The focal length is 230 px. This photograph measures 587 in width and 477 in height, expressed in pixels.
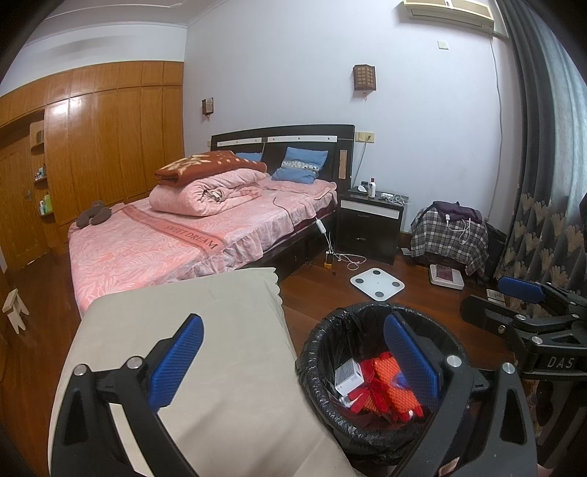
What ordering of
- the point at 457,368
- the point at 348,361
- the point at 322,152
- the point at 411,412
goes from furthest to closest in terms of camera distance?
the point at 322,152 → the point at 348,361 → the point at 411,412 → the point at 457,368

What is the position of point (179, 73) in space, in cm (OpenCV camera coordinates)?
(-182.7, -282.5, 239.7)

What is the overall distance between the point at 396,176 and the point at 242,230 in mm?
1327

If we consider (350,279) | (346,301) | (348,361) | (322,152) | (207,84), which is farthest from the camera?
(207,84)

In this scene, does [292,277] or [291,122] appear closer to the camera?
[292,277]

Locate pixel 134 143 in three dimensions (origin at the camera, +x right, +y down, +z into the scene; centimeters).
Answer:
(-227.8, -152.9, 234.9)

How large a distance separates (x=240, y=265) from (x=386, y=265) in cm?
107.5

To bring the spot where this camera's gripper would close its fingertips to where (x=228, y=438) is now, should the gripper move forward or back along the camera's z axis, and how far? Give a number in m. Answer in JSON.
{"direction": "forward", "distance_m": 0.102}

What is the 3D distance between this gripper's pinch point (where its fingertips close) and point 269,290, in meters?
0.466

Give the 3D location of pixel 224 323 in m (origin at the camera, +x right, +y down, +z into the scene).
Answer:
(-0.152, 0.160, 0.458)

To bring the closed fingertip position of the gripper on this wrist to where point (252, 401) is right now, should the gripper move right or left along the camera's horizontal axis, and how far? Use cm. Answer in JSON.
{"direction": "left", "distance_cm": 6.6}

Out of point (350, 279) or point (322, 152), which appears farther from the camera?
point (322, 152)

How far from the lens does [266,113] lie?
2.076m

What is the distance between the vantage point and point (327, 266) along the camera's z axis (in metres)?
1.592

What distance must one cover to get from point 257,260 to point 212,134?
234.0cm

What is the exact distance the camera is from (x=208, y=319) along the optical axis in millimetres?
467

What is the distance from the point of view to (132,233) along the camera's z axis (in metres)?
1.066

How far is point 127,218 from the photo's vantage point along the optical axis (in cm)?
133.1

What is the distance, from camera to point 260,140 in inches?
86.74

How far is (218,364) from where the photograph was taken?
0.362 metres

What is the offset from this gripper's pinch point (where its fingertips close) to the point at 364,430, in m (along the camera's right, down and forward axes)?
(0.097, 0.211, 0.092)

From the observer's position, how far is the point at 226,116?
238.9 centimetres

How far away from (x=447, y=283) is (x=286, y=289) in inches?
43.40

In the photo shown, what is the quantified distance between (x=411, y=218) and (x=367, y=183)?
48.3 centimetres

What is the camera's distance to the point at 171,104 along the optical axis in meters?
2.571

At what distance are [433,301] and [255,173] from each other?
4.804ft

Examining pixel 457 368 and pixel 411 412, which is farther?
pixel 411 412
